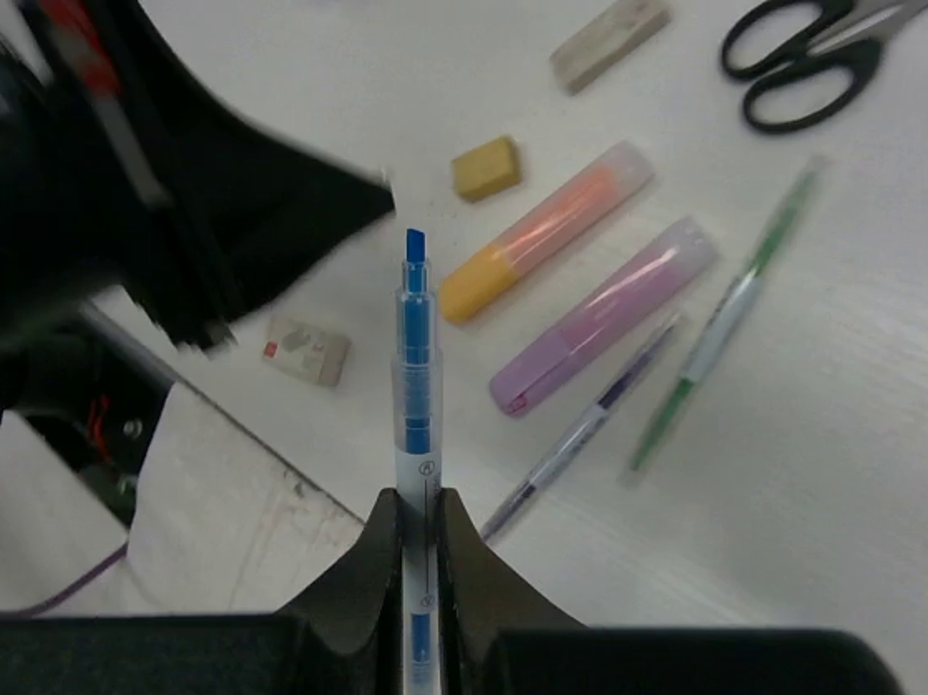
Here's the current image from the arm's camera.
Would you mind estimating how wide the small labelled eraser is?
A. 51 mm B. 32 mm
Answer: B
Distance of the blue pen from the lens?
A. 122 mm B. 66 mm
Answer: A
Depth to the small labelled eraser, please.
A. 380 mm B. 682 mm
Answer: A
